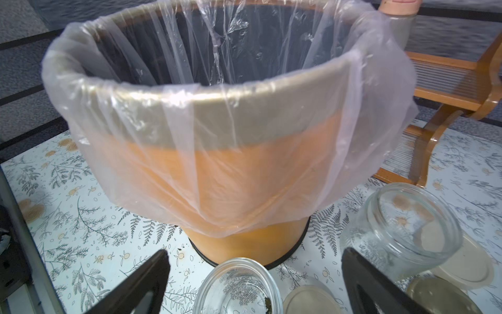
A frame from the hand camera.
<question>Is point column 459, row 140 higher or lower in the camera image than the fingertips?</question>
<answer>Point column 459, row 140 is higher in the camera image.</answer>
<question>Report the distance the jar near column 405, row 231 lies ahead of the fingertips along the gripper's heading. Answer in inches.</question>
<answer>The fingertips would come level with the jar near column 405, row 231 after a forward move of 3 in.</answer>
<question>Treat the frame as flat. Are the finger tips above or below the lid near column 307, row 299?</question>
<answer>In the frame, the finger tips are above the lid near column 307, row 299.</answer>
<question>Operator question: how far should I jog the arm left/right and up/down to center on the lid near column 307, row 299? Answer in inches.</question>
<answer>The end effector points straight at the lid near column 307, row 299 after shifting 3 in right and 7 in down.</answer>
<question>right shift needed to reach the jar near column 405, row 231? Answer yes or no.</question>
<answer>yes</answer>
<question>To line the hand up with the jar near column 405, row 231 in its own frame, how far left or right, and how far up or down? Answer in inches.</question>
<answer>The alignment correction needed for the jar near column 405, row 231 in the gripper's own frame is 6 in right and 2 in down.</answer>
